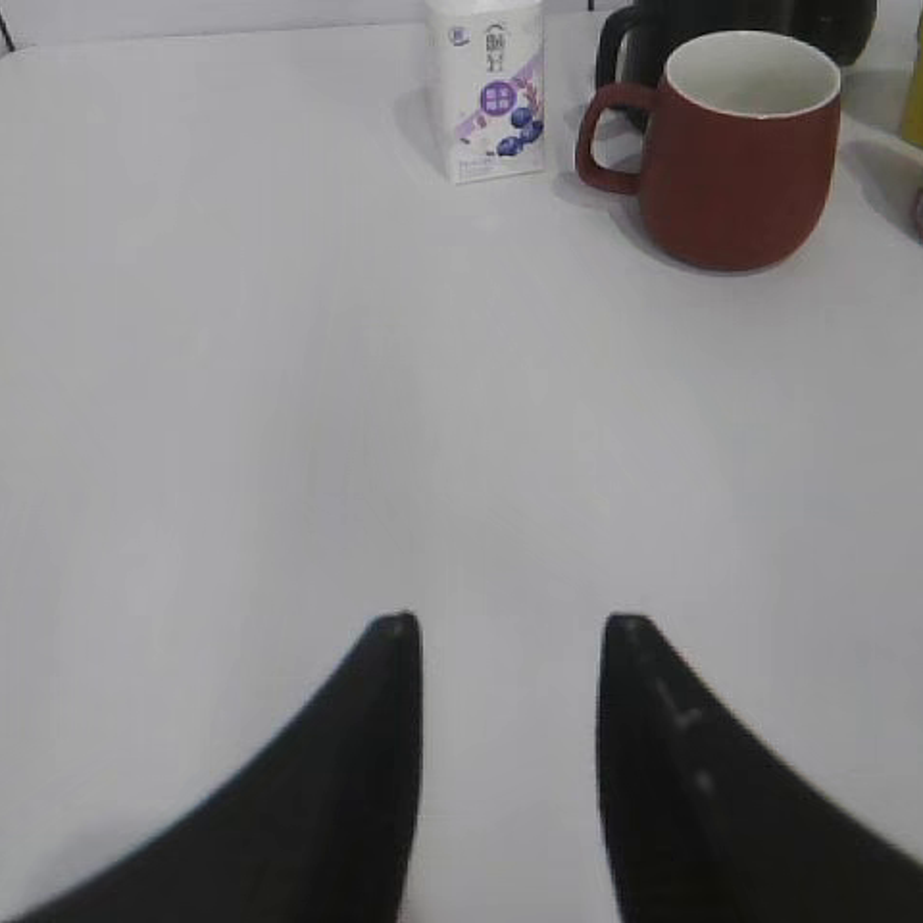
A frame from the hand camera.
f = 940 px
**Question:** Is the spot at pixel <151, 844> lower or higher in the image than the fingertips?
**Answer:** Lower

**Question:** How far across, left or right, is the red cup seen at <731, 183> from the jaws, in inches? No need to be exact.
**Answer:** Right: 4in

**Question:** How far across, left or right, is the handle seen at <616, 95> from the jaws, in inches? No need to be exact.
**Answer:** Right: 2in

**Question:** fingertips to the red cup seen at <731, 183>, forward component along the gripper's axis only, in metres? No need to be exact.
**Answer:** Approximately 0.32m

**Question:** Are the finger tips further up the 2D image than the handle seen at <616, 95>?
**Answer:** No

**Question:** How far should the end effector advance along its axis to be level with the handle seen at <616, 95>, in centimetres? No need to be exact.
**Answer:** Approximately 38cm

